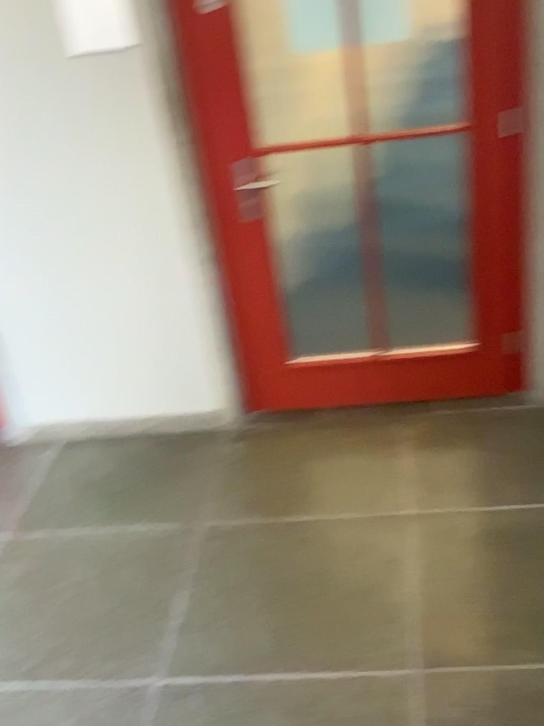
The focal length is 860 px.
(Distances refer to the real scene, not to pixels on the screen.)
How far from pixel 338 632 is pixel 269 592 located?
286mm

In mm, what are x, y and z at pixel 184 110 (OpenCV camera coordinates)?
(-304, -881, 3033)

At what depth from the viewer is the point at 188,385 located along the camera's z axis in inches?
141

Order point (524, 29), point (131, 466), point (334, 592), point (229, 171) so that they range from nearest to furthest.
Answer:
1. point (334, 592)
2. point (524, 29)
3. point (229, 171)
4. point (131, 466)

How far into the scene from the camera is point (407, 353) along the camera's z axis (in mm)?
3481

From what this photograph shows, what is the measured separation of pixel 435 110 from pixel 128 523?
1.83 m

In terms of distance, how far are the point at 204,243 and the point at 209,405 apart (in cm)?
71

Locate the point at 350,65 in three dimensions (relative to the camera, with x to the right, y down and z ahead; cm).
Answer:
(27, -103, 298)

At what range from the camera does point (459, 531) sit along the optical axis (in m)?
2.80

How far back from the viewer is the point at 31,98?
10.1 feet

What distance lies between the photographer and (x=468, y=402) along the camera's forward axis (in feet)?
11.3

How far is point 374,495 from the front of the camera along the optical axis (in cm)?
305

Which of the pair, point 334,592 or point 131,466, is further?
point 131,466

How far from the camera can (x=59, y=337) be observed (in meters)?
3.53

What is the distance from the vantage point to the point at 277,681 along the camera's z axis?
2378mm

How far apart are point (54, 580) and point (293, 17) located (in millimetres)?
2039

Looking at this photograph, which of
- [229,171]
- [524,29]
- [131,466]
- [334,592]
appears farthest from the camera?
[131,466]

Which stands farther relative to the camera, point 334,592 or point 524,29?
point 524,29

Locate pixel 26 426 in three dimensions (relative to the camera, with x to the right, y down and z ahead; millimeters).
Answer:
(-1037, 269, 3728)

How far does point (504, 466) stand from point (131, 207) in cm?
166

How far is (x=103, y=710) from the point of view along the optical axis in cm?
239

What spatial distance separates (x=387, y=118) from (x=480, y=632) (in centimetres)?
177
